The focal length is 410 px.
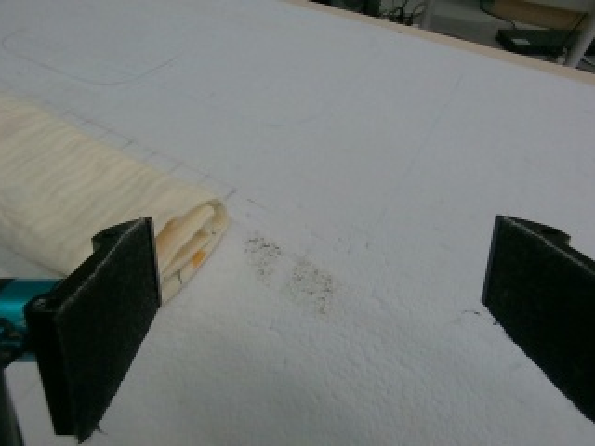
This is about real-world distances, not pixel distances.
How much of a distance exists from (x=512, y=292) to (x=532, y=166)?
192 millimetres

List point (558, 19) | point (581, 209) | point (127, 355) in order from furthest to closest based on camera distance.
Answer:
1. point (558, 19)
2. point (581, 209)
3. point (127, 355)

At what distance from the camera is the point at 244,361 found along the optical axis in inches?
6.05

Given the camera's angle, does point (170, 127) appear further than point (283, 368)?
Yes

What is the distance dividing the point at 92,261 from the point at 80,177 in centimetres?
12.7

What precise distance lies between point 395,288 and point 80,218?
0.14 m

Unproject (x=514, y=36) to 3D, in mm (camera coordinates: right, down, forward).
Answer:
(1022, -884, 1947)

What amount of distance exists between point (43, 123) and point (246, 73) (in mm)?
151

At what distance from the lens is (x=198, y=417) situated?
0.14 meters

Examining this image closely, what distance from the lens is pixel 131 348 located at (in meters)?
0.08

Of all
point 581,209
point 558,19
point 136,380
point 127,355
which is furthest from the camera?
point 558,19

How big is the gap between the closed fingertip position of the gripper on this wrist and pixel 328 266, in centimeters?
7.7

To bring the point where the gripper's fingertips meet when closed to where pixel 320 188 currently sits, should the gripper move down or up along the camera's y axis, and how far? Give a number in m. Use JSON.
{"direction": "up", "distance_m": 0.025}

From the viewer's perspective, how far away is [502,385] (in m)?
0.15

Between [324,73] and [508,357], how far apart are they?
236mm

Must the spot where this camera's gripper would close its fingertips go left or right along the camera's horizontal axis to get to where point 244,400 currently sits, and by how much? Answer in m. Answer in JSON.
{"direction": "left", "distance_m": 0.022}

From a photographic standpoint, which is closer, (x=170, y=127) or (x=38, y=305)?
(x=38, y=305)

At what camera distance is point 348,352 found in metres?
0.16

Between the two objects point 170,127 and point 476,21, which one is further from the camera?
point 476,21

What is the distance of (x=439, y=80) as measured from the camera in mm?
318

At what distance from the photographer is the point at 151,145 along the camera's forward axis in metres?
0.24

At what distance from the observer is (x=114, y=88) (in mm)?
282

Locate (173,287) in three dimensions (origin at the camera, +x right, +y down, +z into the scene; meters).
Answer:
(-0.052, 0.027, 0.169)

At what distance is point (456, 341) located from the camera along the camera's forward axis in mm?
166

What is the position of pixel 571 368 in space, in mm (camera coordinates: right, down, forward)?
(49, 26, 75)

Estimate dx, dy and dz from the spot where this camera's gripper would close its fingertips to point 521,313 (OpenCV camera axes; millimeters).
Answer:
(44, 13, -24)
